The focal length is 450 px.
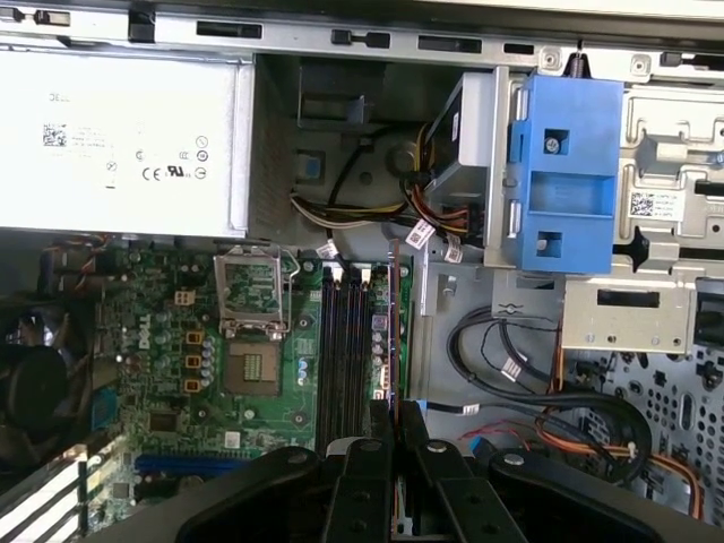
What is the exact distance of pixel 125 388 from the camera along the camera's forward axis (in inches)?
13.49

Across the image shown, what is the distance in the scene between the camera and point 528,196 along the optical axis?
0.19 m

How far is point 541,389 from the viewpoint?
0.35 metres

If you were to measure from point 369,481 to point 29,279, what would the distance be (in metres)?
0.27

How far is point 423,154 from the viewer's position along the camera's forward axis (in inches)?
11.99

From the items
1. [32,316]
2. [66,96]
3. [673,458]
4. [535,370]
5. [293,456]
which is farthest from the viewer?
[535,370]

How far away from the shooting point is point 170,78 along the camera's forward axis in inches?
7.62

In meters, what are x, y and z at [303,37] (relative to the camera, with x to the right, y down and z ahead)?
(-0.025, -0.099, 0.185)

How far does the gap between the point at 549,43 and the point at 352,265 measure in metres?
0.20

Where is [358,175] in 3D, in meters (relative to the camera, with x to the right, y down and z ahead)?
(-0.004, -0.078, 0.348)

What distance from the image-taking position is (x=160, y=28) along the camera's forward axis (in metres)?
0.18

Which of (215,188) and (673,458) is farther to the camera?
(673,458)

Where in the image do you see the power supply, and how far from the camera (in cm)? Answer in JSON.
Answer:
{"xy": [119, 140], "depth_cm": 19.4}

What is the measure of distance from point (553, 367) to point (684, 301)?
0.383 feet

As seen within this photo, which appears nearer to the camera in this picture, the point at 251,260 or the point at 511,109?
the point at 511,109

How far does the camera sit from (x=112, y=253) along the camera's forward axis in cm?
33.6

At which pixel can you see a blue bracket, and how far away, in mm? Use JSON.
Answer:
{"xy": [565, 170], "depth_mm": 186}

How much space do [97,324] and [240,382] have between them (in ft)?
0.39

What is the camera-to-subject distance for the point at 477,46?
18.6 cm

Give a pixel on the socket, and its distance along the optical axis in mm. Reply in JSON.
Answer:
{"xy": [251, 367], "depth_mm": 342}
